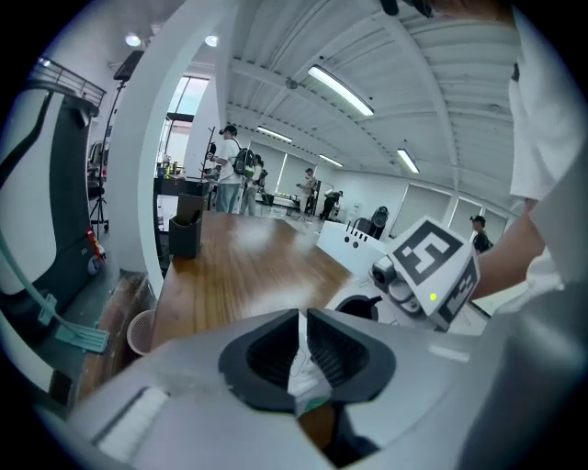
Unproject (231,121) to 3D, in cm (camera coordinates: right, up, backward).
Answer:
(-218.0, 387.4, -355.7)

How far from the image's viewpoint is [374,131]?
2386 mm

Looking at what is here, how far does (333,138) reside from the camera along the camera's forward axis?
335.0 centimetres

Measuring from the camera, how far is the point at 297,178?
17.064 ft

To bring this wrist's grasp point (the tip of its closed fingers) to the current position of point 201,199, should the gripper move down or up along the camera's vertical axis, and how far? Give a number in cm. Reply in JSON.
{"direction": "up", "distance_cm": 16.1}

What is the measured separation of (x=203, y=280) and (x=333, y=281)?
377 millimetres

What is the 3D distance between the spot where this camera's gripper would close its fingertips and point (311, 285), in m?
0.294

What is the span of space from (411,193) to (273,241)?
479.9 centimetres

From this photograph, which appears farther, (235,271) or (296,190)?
(296,190)

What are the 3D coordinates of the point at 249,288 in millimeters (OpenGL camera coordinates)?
(-114, -120, -309)

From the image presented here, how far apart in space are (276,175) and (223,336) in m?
5.581

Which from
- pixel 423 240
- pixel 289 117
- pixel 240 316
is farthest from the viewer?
pixel 289 117

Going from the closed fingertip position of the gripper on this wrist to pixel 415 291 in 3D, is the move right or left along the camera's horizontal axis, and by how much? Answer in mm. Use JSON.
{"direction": "right", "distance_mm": 90}

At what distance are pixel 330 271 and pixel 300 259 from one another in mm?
119

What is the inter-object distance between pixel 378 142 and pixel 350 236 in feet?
8.597

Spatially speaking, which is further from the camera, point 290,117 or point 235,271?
point 290,117

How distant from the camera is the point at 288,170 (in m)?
5.026

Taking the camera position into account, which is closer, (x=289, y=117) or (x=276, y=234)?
(x=276, y=234)

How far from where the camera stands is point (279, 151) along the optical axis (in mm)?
4713

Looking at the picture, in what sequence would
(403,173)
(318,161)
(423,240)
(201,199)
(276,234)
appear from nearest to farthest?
(423,240) < (201,199) < (276,234) < (403,173) < (318,161)

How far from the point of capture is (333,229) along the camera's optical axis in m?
2.471

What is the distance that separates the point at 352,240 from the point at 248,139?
4929mm

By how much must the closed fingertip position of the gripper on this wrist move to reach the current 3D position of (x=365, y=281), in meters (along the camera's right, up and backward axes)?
(0.082, -0.004, -0.060)

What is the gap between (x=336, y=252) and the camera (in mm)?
2397

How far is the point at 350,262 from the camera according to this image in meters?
2.158

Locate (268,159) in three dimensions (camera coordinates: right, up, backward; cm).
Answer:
(-108.2, 295.1, -472.9)

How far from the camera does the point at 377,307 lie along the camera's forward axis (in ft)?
0.423
